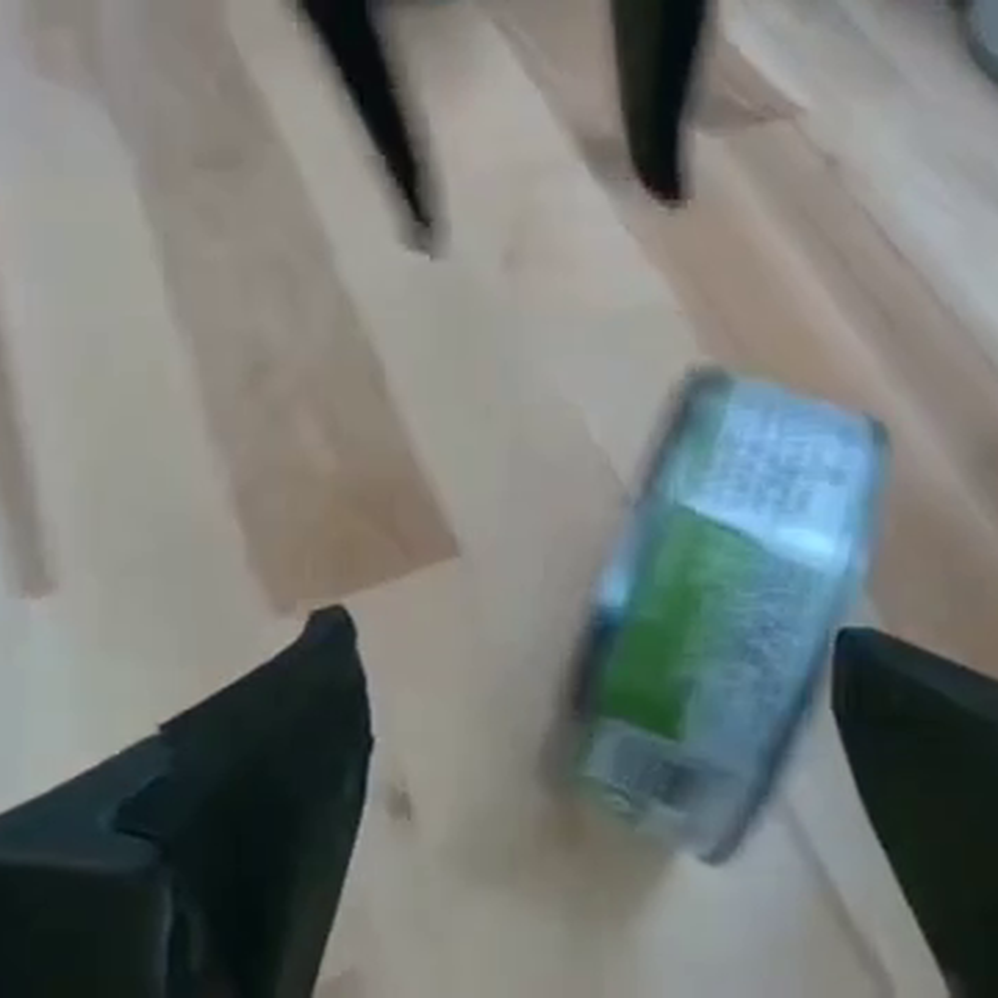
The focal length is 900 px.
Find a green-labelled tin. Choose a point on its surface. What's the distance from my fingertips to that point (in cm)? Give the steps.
Where the fingertips would meet: at (619, 655), depth ≈ 10.9 cm
Green-labelled tin: at (730, 580), depth ≈ 13.3 cm
Forward = object depth − fingertip depth = 13.3 − 10.9 = 2.4 cm
Right of the fingertips ≈ 1.9 cm
Down from the fingertips ≈ -0.7 cm
Distance = √(forward² + right² + down²) = √(2.4² + 1.9² + (-0.7)²) = 3.1 cm
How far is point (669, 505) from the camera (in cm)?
13.9
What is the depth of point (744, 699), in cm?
13.2
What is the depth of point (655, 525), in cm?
13.9
